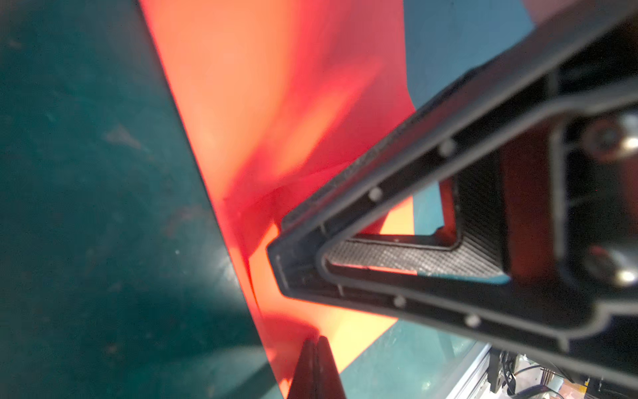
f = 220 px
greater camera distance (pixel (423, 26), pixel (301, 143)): pixel (423, 26)
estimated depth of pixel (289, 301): 87 mm
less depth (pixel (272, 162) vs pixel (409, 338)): pixel (272, 162)
